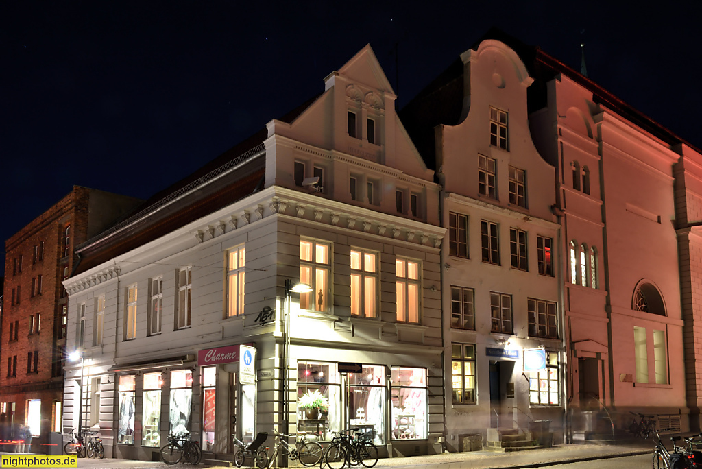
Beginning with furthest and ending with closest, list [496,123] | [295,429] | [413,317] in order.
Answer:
[496,123] → [413,317] → [295,429]

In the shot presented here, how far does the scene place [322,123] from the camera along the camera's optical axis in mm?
24500

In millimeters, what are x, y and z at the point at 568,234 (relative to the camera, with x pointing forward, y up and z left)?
(32625, 15, -9610)

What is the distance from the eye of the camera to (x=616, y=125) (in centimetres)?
3662

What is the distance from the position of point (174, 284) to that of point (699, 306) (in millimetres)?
28018

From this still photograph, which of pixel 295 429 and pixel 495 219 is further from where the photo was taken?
pixel 495 219

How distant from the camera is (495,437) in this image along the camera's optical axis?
2694cm

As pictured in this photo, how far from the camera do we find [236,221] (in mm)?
24312

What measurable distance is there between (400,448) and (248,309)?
23.0 ft

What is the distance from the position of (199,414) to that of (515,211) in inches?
583

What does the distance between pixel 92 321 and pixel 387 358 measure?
1583cm

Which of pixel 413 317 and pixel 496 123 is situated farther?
pixel 496 123

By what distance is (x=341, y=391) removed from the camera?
23453 millimetres

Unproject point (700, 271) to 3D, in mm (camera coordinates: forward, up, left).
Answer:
(40250, -1998, -19063)

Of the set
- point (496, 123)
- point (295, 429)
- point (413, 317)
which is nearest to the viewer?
point (295, 429)

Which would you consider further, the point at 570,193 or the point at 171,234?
the point at 570,193

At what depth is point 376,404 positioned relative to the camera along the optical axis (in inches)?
966

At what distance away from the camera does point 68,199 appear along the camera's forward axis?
41.3 metres

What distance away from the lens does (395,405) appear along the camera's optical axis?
82.1 ft

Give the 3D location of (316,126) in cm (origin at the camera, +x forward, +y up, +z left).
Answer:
(2427, 355, 114)

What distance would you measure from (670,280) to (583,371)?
9.61 meters

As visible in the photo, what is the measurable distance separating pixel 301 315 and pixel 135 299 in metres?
11.0

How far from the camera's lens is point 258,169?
24.0 m
